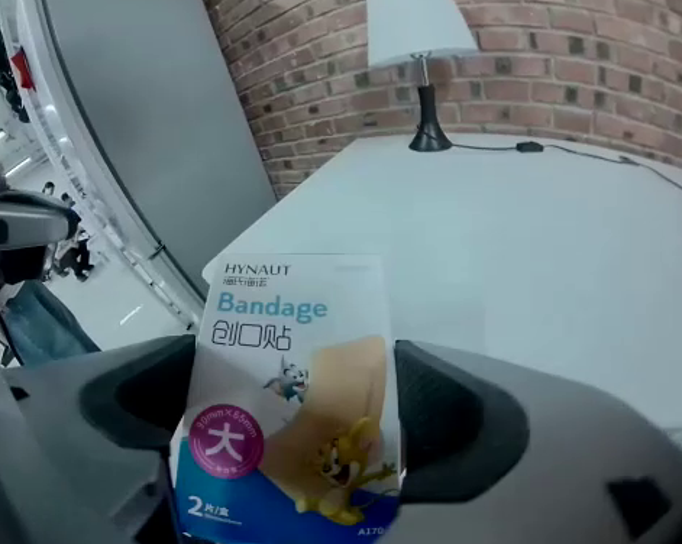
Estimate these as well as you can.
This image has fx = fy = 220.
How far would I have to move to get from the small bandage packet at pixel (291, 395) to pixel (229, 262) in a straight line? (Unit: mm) 63 millimetres
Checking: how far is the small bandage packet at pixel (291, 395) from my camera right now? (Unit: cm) 7.7 centimetres
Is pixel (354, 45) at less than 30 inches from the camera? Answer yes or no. yes
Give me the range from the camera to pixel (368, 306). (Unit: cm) 9.3 centimetres
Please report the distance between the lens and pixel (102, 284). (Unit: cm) 152.9 centimetres
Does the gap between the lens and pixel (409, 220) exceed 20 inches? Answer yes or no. no
